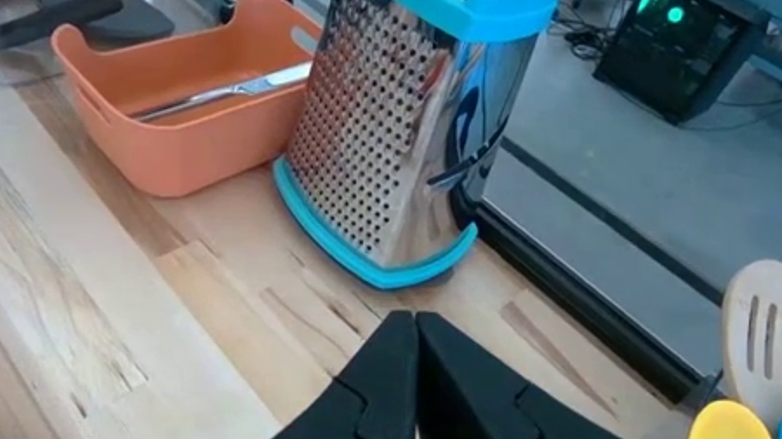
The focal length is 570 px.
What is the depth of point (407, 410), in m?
0.067
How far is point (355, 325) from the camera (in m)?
0.384
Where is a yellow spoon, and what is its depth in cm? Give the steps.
Pixel: (727, 432)
Endpoints: (692, 426), (765, 426)
Size in pixels = 765 - 692 = 73 px
Real size ≈ 3.5 cm
Distance = focal length · real size / size in pixels = 570 · 3.5 / 73 = 27.3 cm
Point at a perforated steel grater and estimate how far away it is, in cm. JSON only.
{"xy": [440, 11], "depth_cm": 27.9}
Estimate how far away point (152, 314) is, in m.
0.356
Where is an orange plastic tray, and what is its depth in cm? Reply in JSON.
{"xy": [178, 151], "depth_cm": 37.8}
